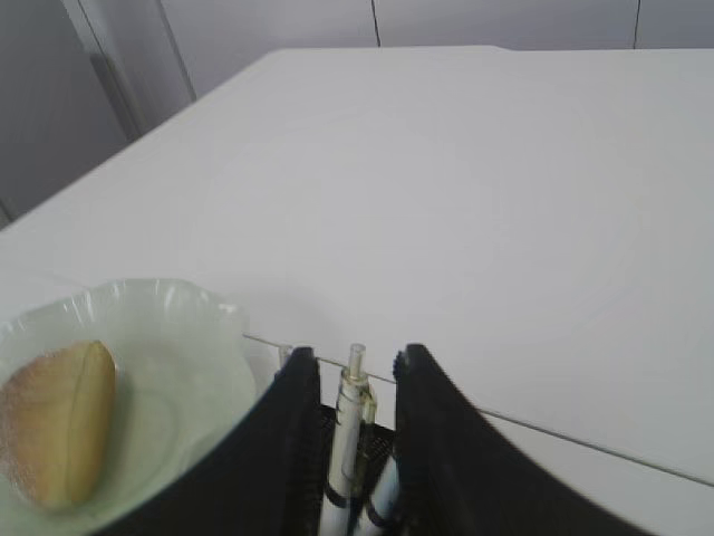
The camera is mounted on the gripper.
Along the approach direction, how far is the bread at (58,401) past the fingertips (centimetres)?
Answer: About 17 centimetres along the axis.
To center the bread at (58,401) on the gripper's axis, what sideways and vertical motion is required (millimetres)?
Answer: It's 174 millimetres left and 148 millimetres down in the gripper's frame.
